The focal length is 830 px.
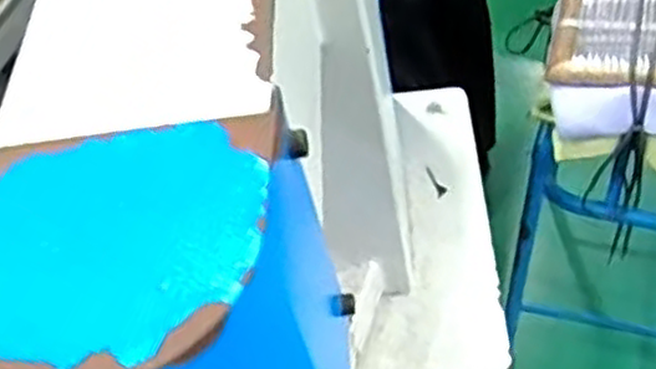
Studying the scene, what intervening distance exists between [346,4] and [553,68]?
1.677 feet

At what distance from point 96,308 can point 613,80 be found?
70.6 centimetres

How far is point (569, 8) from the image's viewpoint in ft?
3.077

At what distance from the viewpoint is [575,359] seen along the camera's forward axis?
123.6cm

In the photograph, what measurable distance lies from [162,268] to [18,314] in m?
0.043

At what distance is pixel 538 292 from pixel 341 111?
1.021 m

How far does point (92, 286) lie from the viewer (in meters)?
0.260

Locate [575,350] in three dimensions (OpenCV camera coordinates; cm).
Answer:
(38.8, 26.0, 124.3)

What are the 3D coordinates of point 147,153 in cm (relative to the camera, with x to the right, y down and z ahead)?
(-5.4, -0.9, 26.6)

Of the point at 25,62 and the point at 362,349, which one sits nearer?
the point at 25,62

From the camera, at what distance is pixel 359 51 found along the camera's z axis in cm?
42.9

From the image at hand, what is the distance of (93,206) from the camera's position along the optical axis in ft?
0.861

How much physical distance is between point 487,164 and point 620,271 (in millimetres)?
318

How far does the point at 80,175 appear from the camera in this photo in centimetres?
26.2

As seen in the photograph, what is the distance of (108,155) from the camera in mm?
265

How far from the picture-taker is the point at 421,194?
652 millimetres

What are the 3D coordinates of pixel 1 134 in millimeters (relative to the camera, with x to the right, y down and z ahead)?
(-101, -15, 278)

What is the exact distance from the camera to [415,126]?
692 mm

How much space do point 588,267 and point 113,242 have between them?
1210 millimetres
